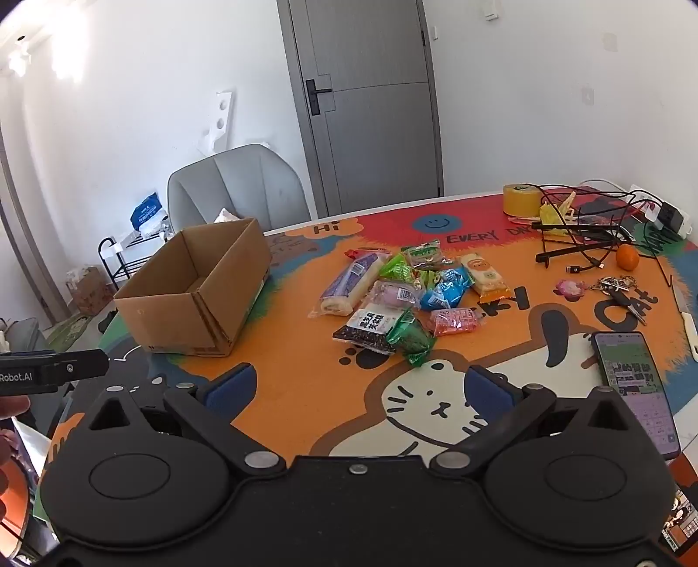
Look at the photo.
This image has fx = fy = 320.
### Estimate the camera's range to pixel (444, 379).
29.2 centimeters

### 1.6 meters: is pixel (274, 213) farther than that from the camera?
no

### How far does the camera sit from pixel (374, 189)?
202.2 centimeters

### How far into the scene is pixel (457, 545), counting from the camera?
3.5 centimeters

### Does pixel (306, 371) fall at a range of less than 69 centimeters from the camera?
yes

